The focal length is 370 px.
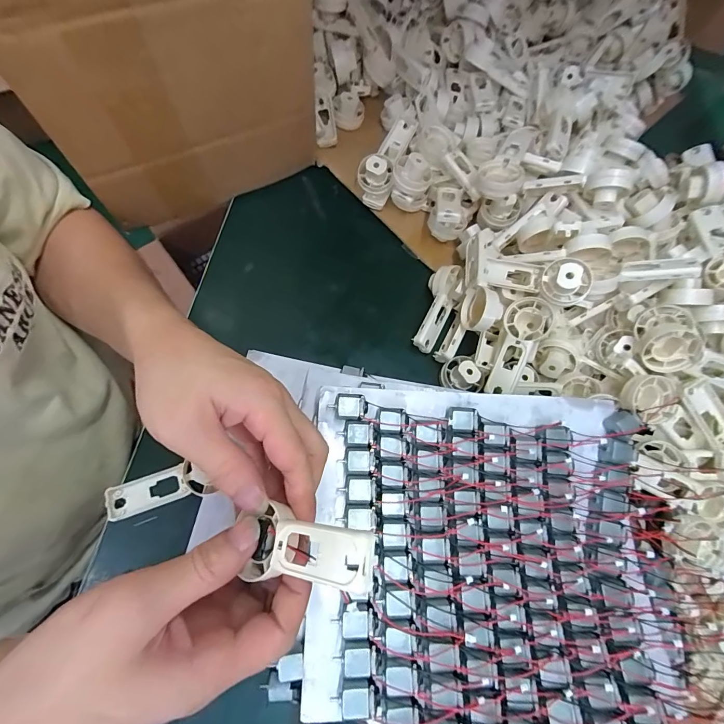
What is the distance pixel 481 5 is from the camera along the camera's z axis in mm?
463

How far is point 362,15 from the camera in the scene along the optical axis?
17.06 inches

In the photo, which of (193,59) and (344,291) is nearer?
(193,59)

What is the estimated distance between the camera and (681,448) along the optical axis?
0.300 meters

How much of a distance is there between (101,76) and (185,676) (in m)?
0.351

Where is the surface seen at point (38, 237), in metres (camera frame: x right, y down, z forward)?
(-0.241, -0.093, 0.273)

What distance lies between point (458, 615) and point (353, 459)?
0.389ft

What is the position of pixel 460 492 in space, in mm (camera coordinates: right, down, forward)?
(71, 94, 265)

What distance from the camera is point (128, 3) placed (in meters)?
0.222

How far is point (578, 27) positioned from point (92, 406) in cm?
73.2

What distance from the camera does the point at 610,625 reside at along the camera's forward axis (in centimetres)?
24.1

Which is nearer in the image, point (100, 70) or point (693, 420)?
point (100, 70)

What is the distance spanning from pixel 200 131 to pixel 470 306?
0.911 feet

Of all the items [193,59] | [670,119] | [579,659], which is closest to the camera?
[579,659]

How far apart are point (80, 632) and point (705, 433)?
42.1 cm

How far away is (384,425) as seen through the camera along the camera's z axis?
27.4 cm

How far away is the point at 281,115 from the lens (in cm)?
33.6

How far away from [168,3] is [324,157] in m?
0.207

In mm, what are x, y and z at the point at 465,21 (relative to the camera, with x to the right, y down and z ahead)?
(131, -431, 464)

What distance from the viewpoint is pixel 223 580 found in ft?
0.581

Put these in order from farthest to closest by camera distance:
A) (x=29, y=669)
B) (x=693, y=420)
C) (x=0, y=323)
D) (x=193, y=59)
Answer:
1. (x=693, y=420)
2. (x=193, y=59)
3. (x=0, y=323)
4. (x=29, y=669)

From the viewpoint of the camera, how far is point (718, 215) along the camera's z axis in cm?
34.8
